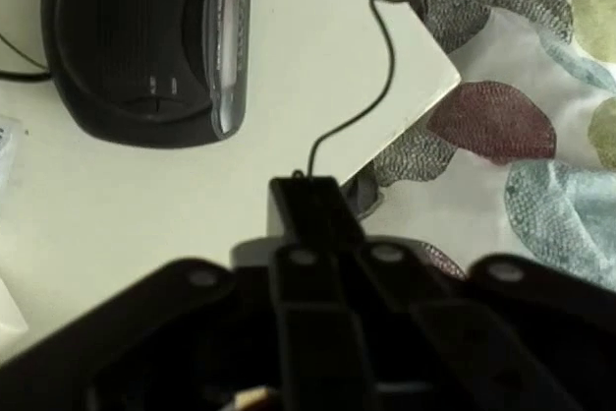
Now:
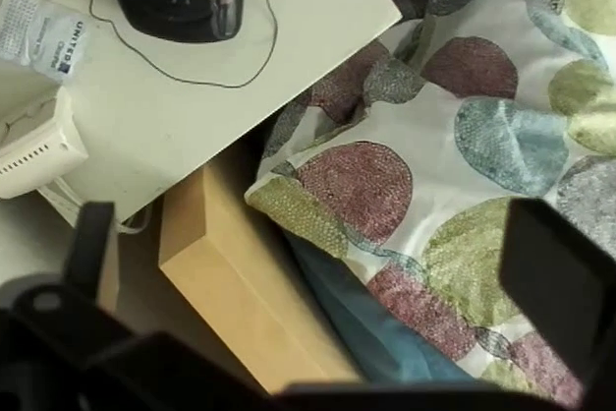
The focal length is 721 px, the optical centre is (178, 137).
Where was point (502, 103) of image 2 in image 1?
[552, 167]
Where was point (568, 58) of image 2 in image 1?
[598, 97]
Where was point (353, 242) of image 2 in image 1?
hidden
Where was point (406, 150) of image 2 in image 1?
[454, 246]
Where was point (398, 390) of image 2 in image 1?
on the gripper
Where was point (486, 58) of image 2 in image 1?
[509, 107]
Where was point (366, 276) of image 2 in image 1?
out of view
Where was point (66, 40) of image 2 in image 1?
out of view
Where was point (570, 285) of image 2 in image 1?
on the gripper
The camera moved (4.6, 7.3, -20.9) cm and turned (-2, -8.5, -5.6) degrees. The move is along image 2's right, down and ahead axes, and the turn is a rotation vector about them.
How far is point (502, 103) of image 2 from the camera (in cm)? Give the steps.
In image 1: (552, 167)
Lens distortion: small
With the camera's turn undone = (552, 167) rotated by (2, 8.5, 5.6) degrees = (695, 189)
Parallax in x = 695 - 502 = 193 px
Pixels from centre = 695 - 178 = 517 px
Depth = (focal length · move right - pixels from centre · move ahead) / parallax = (721 · 4.6 - 517 · (-20.9)) / 193 = (3316.6 - (-10805.3)) / 193 = 14121.9 / 193 = 73.2 cm
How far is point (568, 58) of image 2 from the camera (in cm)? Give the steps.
In image 1: (598, 97)
Lens distortion: small
With the camera's turn undone = (598, 97) rotated by (2, 8.5, 5.6) degrees = (760, 117)
Parallax in x = 760 - 568 = 192 px
Pixels from centre = 760 - 178 = 582 px
Depth = (focal length · move right - pixels from centre · move ahead) / parallax = (721 · 4.6 - 582 · (-20.9)) / 192 = (3316.6 - (-12163.8)) / 192 = 15480.4 / 192 = 80.6 cm
